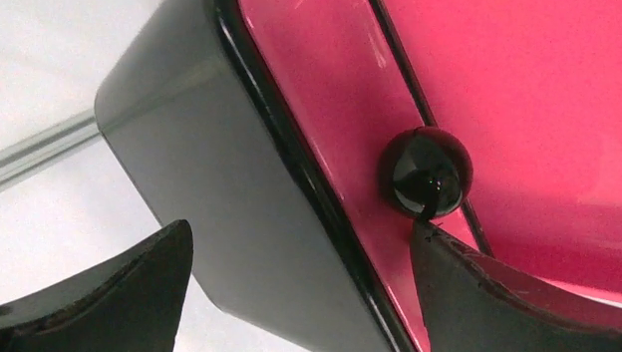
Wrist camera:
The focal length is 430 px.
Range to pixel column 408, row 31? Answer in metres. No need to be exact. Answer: 0.20 m
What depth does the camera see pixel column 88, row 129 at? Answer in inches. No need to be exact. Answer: 22 in
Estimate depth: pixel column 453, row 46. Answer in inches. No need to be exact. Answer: 8 in
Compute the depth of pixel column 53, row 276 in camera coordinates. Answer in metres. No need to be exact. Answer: 0.47 m
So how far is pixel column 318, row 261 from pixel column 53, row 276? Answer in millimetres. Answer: 443 mm
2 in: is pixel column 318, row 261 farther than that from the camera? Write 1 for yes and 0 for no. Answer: 1
